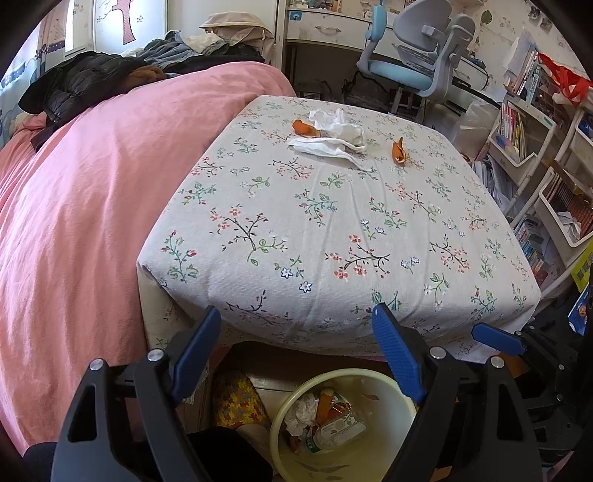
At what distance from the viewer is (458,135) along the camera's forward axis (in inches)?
29.89

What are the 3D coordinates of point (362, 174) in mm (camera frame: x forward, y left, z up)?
(284, -88, 99)

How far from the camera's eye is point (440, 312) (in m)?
0.176

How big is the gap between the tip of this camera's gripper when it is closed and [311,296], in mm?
44

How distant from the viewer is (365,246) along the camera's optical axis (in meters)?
0.204

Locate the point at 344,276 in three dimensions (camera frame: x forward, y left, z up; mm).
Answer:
(180, -39, -22)

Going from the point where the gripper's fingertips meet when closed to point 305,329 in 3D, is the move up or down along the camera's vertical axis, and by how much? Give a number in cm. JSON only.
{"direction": "down", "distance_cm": 3.6}

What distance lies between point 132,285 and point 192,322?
0.301 ft

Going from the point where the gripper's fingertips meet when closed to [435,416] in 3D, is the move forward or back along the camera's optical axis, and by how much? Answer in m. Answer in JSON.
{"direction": "back", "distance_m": 0.090}

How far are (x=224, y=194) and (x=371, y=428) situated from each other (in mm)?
500

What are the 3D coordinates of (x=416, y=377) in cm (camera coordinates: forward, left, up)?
(6.1, -4.1, -4.4)

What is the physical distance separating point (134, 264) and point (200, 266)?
7.4 centimetres

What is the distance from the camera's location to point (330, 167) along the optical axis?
11.17 inches

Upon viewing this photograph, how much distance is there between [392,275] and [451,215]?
0.517ft

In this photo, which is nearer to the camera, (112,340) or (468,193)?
(112,340)

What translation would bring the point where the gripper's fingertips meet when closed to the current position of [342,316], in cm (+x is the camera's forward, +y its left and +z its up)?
(4.7, -3.7, -2.0)

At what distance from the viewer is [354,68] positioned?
124.5 cm

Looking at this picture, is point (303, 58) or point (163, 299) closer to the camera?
point (163, 299)

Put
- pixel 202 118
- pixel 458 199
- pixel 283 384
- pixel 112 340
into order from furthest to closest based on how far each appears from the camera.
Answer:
pixel 283 384 → pixel 202 118 → pixel 458 199 → pixel 112 340

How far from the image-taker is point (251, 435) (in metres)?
0.306

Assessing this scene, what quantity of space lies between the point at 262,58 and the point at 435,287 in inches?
44.50

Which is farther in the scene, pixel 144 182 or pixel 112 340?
pixel 144 182

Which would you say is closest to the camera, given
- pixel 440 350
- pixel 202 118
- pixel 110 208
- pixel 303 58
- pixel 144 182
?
pixel 440 350

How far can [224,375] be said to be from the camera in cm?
45.0

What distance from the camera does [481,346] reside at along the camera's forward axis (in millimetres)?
242

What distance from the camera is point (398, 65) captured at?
64.5 cm

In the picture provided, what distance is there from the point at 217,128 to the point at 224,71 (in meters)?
0.351
